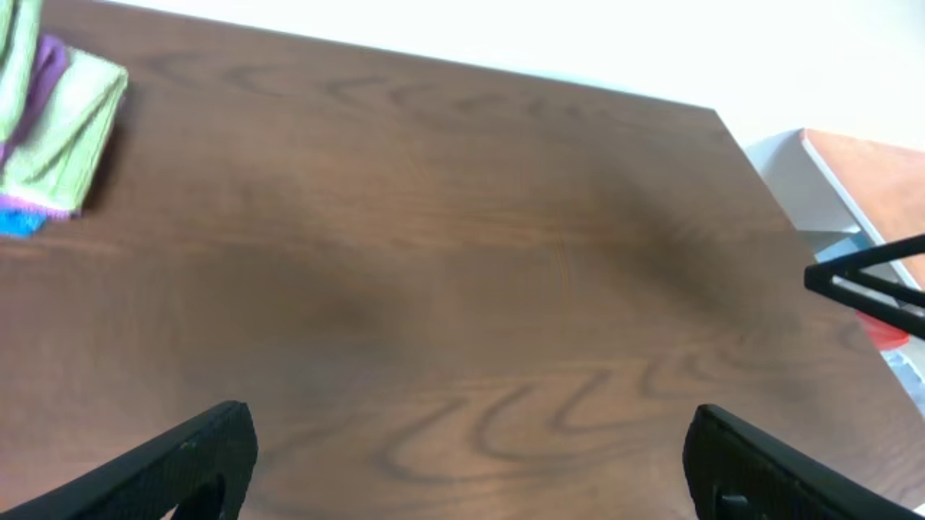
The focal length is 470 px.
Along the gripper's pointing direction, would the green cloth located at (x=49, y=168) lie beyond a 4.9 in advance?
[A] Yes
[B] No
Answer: [A] Yes
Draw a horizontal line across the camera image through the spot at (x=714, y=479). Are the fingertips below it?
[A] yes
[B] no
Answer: [B] no
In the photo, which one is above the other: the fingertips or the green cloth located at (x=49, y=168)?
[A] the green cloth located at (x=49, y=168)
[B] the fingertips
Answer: [A] the green cloth located at (x=49, y=168)
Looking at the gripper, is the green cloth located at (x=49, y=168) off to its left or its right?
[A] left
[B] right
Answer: [A] left
